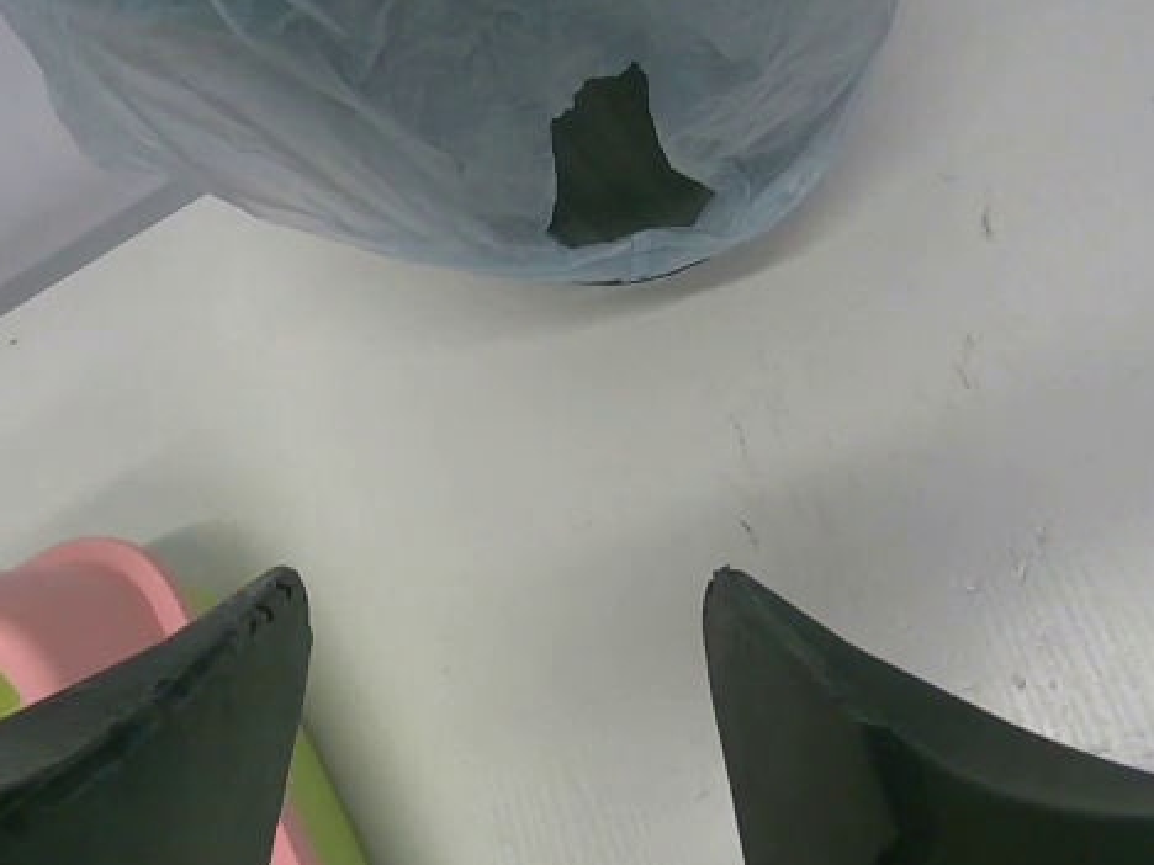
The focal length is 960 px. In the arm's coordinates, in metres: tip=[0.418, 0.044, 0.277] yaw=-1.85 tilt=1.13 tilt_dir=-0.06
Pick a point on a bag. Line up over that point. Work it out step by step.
Bag: pixel (588, 80)
Going straight down, the gripper lands at: (779, 639)
Offset right in the picture: about -0.016 m
Offset up in the picture: about 0.145 m
Picture right, in the arm's axes = (cos(yaw), sin(yaw)) = (cos(-1.85), sin(-1.85)) = (-0.276, -0.961)
Picture up, in the arm's axes = (-sin(yaw), cos(yaw)) = (0.961, -0.276)
Move = offset right * picture right + offset up * picture up = -0.016 * (-0.276, -0.961) + 0.145 * (0.961, -0.276) = (0.144, -0.025) m
New position = tip + move = (0.418, 0.044) + (0.144, -0.025) = (0.562, 0.019) m
Distance to move = sqrt(0.144^2 + (-0.025)^2) = 0.146 m
Lined up already (within 0.02 m)? 0.146 >= 0.02, so no
